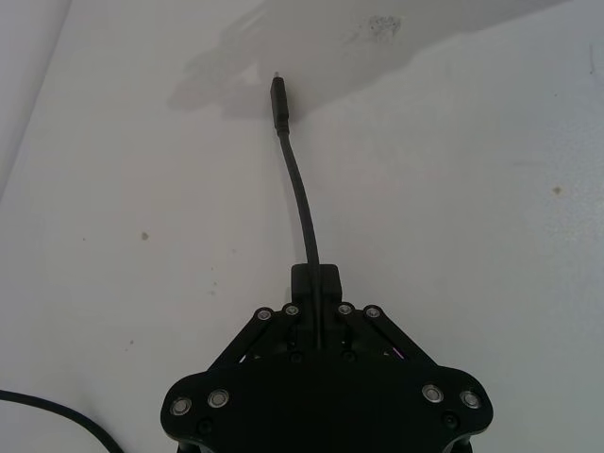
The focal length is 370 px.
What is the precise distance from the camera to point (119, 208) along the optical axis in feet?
0.81

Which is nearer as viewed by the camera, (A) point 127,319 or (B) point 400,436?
(B) point 400,436

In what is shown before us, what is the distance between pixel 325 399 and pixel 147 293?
0.509 ft

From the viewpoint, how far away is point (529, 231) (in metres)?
0.15

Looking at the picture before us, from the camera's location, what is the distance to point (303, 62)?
0.22m

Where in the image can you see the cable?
(300,189)

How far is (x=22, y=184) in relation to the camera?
303 millimetres

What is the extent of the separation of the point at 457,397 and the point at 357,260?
81mm

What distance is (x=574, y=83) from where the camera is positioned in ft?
0.55

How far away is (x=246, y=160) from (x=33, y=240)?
18.7 centimetres

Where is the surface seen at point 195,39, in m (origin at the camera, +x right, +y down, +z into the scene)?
(-0.074, -0.132, 0.258)

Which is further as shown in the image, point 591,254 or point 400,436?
point 591,254

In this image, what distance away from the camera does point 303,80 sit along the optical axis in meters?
0.21

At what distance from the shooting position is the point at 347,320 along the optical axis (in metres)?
0.14

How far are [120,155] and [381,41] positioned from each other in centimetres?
18.8

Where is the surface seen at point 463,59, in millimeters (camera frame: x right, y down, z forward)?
(83, -86, 188)

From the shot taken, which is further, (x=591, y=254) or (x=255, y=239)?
(x=255, y=239)

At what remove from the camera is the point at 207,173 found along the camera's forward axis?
0.22 meters
